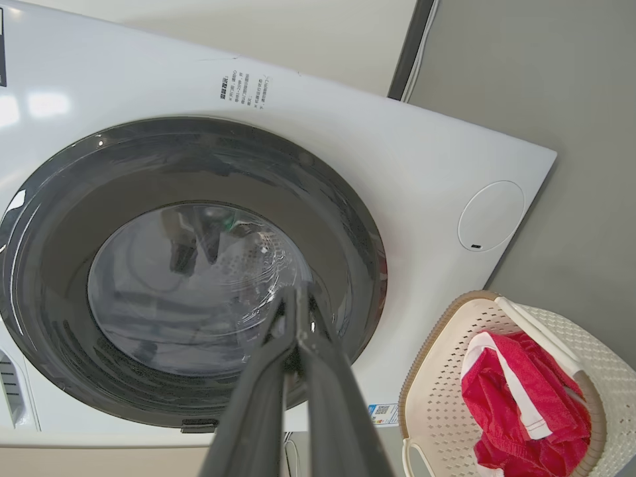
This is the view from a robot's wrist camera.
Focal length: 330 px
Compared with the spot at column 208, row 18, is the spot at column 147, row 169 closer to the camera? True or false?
true
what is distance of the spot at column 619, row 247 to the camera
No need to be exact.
about 407 mm
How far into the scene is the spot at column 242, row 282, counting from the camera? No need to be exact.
about 461 mm
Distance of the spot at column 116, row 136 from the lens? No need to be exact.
about 298 mm
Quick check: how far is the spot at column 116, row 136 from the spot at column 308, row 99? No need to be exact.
about 200 mm
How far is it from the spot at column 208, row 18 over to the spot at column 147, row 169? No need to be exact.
about 630 mm
